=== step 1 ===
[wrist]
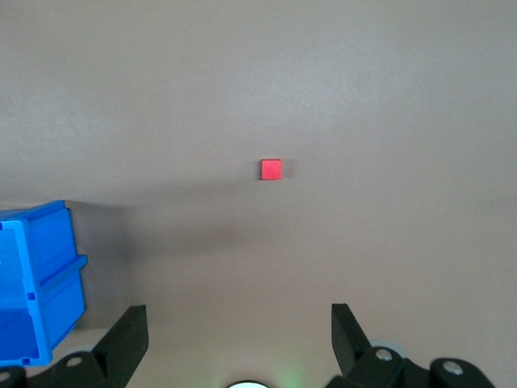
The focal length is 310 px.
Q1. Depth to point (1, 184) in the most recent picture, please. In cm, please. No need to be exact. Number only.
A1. 60

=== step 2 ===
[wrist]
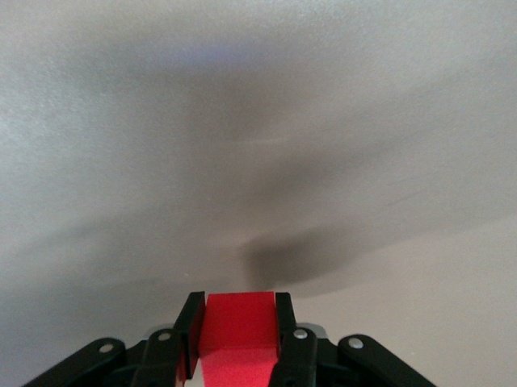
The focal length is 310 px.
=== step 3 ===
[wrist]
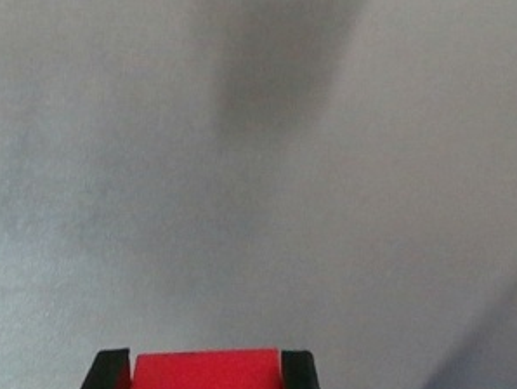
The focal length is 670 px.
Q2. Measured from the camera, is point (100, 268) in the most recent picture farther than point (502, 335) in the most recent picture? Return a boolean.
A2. false

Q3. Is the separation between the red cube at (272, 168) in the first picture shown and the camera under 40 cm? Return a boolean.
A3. false

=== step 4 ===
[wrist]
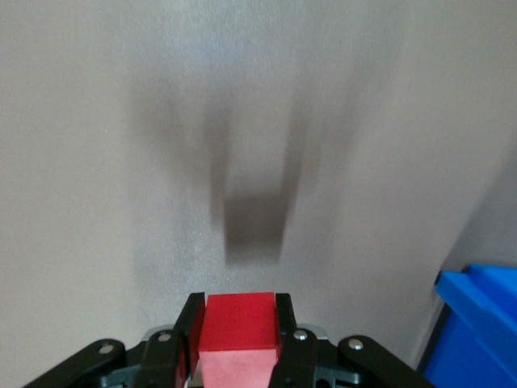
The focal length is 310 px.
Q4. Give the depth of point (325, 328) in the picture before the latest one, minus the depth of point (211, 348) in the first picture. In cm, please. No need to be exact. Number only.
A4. -38

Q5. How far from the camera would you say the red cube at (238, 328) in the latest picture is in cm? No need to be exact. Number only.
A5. 14

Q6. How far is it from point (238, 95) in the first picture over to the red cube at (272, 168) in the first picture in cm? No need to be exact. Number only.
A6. 15

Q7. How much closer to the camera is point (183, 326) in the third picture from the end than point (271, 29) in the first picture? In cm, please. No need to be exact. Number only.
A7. 42

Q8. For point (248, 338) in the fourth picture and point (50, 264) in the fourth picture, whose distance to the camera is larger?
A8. point (50, 264) in the fourth picture

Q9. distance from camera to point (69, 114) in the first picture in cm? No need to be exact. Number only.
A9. 58

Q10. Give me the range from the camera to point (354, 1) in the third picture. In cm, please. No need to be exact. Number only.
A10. 22

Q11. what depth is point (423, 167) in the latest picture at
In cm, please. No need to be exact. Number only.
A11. 19

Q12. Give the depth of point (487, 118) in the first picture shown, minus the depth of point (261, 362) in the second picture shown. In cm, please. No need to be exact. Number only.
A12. 44

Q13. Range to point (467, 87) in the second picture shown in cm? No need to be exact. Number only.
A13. 14

